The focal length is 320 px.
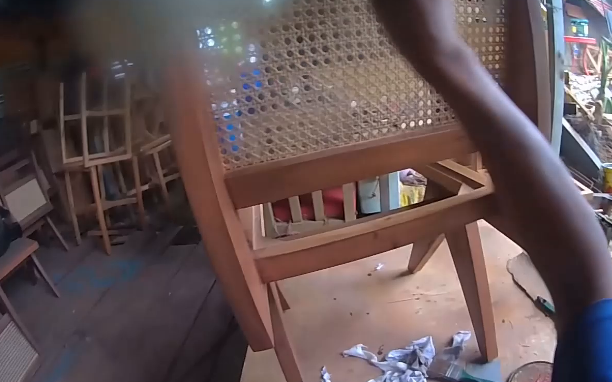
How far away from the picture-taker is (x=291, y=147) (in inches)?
14.76

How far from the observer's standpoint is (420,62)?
24.9cm

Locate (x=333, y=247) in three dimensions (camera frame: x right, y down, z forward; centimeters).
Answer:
(3.8, 8.2, 45.4)

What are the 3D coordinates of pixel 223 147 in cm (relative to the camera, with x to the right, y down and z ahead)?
(-9.6, -4.9, 35.5)

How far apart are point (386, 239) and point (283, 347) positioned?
0.297 m

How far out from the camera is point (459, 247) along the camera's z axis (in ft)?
2.144

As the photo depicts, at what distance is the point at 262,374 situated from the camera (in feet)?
2.364

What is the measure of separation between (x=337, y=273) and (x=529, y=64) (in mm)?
916

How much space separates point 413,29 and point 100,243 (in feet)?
9.082

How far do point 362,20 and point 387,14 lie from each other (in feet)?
0.258

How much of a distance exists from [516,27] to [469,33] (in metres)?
0.077

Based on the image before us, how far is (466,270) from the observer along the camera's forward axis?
63.9 cm

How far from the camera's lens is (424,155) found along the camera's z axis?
0.442 meters

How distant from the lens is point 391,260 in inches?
42.92

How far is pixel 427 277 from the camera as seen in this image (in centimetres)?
97.9

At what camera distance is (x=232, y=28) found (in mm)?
292

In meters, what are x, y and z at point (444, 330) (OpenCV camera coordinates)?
(0.357, 0.384, 0.736)
